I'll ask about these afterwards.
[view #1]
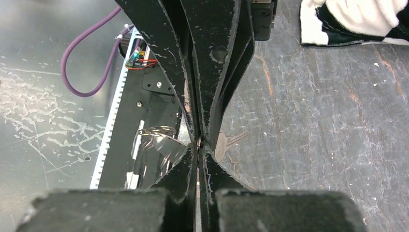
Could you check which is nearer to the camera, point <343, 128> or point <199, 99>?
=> point <199, 99>
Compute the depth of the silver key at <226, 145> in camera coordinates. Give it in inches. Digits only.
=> 16.8
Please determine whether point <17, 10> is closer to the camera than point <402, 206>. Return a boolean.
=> false
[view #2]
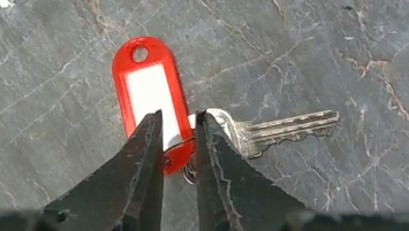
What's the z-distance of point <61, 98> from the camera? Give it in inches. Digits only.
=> 6.9
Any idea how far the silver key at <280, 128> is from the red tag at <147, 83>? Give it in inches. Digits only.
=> 1.8
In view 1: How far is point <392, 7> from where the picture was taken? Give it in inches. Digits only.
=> 16.0
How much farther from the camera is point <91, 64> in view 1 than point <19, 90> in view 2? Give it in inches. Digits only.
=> 10.9
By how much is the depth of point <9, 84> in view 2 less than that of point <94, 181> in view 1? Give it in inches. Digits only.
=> 8.6
